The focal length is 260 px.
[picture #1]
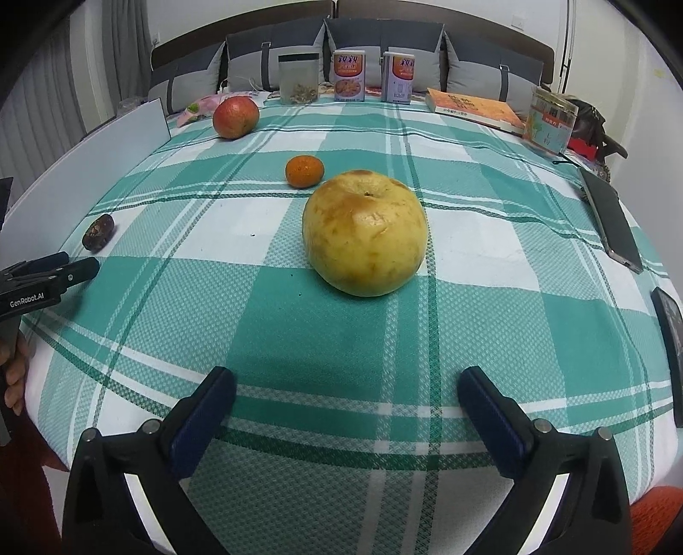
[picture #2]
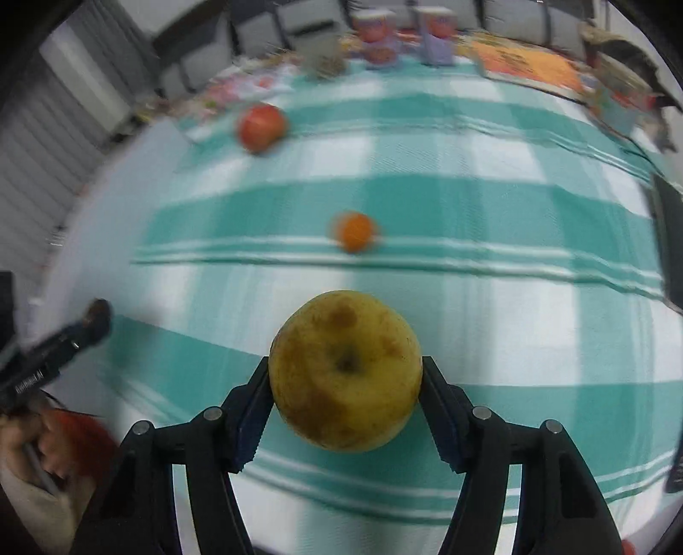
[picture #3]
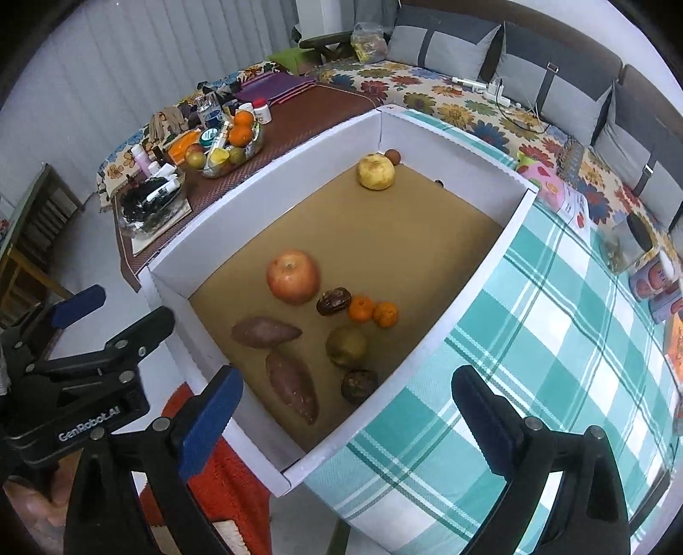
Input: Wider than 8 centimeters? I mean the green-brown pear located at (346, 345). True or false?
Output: false
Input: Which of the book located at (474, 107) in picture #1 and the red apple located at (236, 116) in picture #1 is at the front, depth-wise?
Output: the red apple
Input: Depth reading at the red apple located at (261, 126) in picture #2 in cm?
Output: 25.3 centimeters
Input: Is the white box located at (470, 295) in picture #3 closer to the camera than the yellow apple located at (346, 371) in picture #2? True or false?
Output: false
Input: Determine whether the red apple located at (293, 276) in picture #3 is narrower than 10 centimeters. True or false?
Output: true
